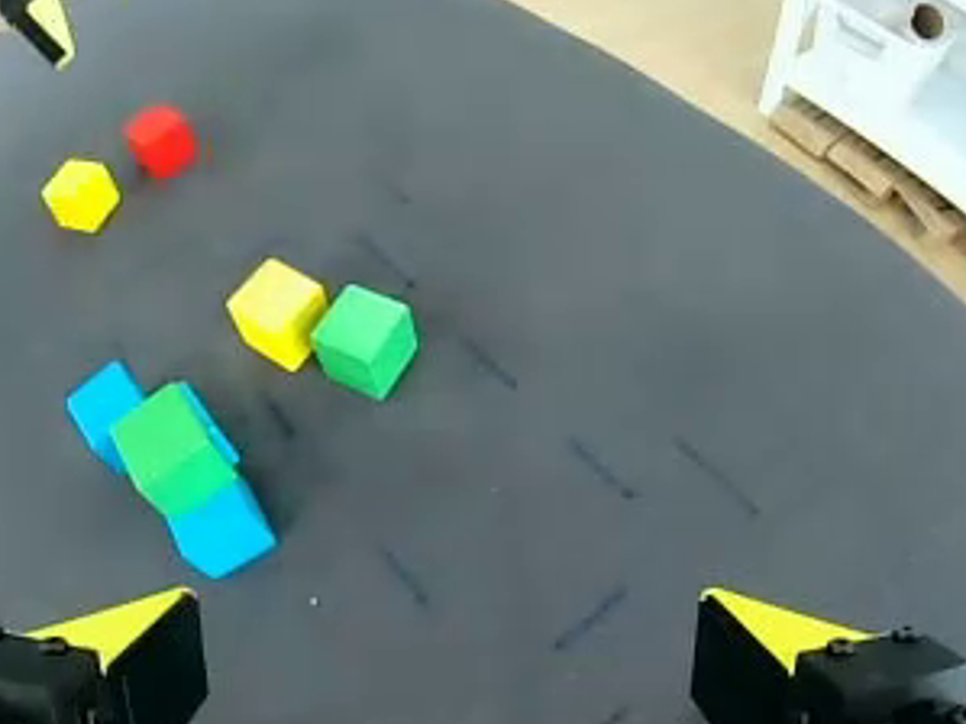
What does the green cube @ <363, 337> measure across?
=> Somewhere near 3.6 cm.
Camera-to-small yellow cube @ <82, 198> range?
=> 33.8 cm.
